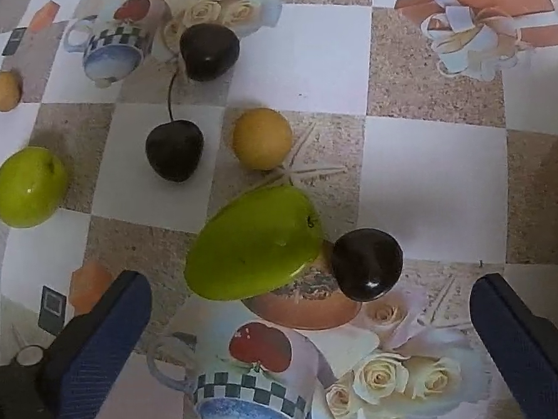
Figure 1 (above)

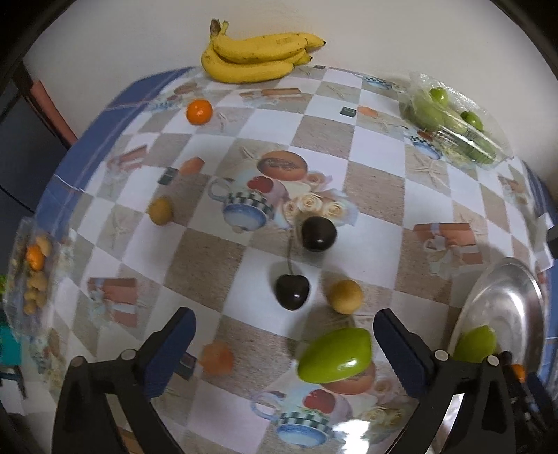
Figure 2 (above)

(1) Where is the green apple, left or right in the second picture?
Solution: Right.
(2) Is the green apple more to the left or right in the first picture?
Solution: Left.
